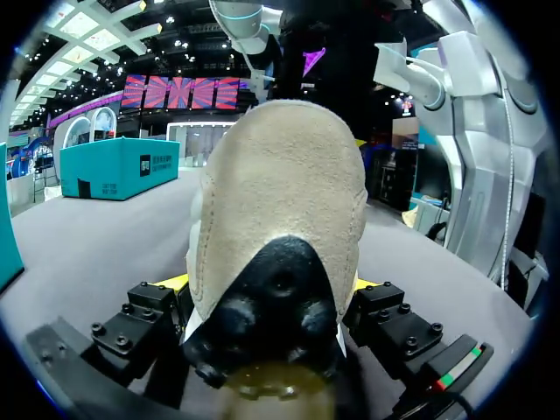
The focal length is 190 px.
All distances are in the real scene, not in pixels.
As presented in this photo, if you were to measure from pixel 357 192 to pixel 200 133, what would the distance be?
579.0 cm

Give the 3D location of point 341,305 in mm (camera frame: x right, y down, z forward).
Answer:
(27, 38, 63)

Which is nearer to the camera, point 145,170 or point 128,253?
point 128,253

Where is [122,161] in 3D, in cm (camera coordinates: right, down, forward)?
(-32.8, -10.4, 28.9)

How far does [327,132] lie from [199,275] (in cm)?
6.9

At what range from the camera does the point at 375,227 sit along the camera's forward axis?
0.313 meters

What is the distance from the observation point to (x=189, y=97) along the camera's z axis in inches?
165.79

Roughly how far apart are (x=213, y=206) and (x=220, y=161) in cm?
1.6

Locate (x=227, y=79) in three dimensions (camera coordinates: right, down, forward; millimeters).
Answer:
(-1373, -3804, 4309)

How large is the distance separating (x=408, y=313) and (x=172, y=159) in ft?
2.303

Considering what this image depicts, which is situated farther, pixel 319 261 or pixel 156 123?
pixel 156 123

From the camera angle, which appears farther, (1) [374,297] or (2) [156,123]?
(2) [156,123]

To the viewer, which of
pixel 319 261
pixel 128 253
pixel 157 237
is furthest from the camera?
pixel 157 237

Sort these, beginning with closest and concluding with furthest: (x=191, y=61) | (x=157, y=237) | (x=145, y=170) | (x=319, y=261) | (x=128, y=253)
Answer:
1. (x=319, y=261)
2. (x=128, y=253)
3. (x=157, y=237)
4. (x=145, y=170)
5. (x=191, y=61)

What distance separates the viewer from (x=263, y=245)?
5.9 cm

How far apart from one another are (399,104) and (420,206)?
4.261m

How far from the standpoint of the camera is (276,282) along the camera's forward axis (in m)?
0.056

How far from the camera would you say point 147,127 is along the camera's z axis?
13.544 ft

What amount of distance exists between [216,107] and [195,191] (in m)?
5.272

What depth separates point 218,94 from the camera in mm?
4445

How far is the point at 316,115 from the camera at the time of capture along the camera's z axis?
6.0cm

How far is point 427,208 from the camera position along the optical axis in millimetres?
848

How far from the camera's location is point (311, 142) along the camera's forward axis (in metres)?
0.060
